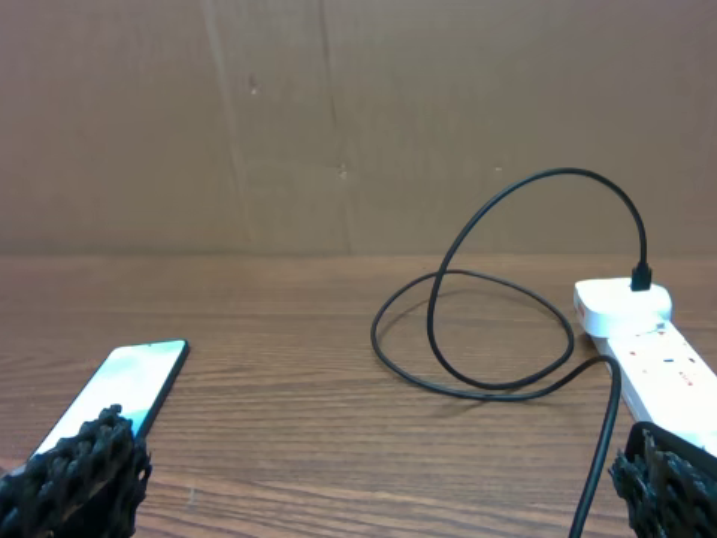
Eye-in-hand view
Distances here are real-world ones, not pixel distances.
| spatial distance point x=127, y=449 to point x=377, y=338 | 386 millimeters. |
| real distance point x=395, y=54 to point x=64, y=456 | 546 millimeters. |
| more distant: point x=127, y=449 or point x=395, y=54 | Point x=395, y=54. |
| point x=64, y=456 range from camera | 76 millimeters. |
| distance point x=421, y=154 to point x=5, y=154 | 622 millimeters. |
